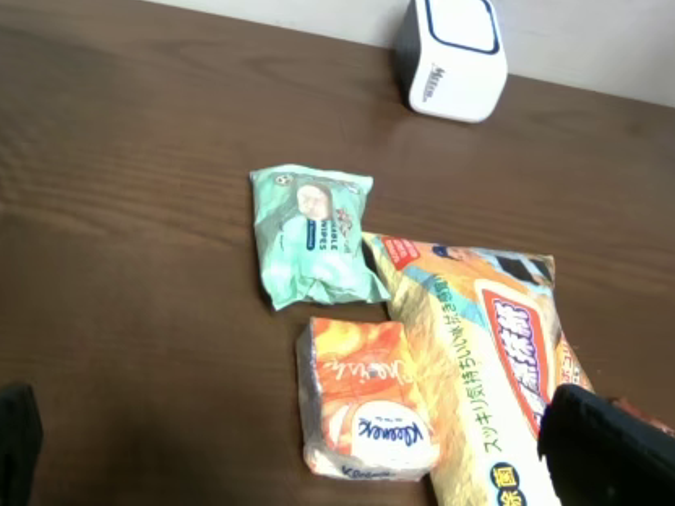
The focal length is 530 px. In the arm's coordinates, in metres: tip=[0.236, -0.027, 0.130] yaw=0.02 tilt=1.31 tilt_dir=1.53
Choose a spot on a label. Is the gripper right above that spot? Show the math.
Label: pixel (401, 248)
Going straight down, the gripper lands: below the picture
Gap right in the picture ~ 0.097 m
Gap up in the picture ~ 0.179 m
Picture right, in the arm's axes = (cos(yaw), sin(yaw)) = (cos(0.02), sin(0.02)) = (1.000, 0.020)
Picture up, in the arm's axes = (-sin(yaw), cos(yaw)) = (-0.020, 1.000)
Move = gap right * picture right + gap up * picture up = 0.097 * (1.000, 0.020) + 0.179 * (-0.020, 1.000) = (0.093, 0.181) m
Target = tip + move = (0.236, -0.027) + (0.093, 0.181) = (0.329, 0.154) m
Distance to move = sqrt(0.093**2 + 0.181**2) = 0.203 m
Lined up (within 0.02 m)? 0.203 >= 0.02, so no
